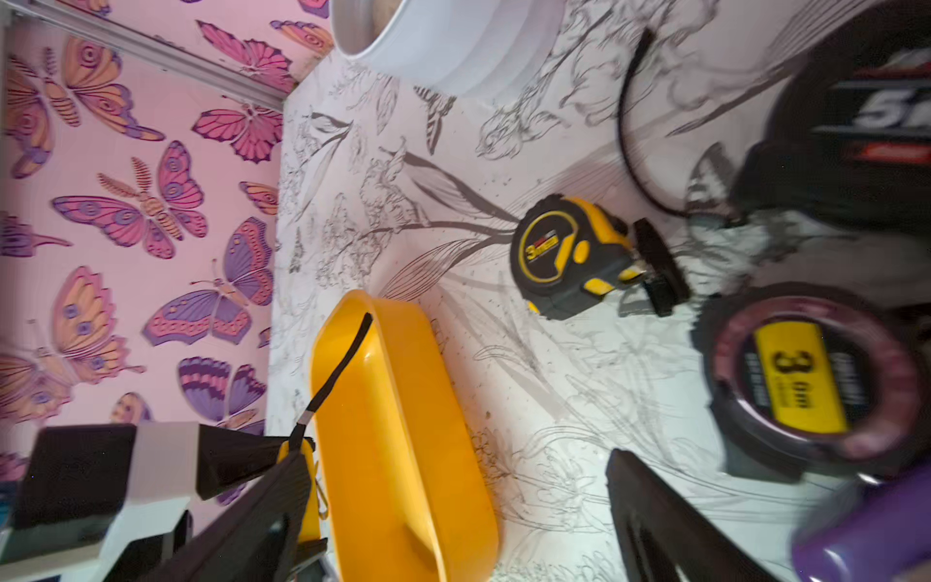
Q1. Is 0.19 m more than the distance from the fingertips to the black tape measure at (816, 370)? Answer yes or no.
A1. yes

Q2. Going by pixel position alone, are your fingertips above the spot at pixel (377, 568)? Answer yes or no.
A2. yes

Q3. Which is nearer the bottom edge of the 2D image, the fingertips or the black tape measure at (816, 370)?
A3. the fingertips

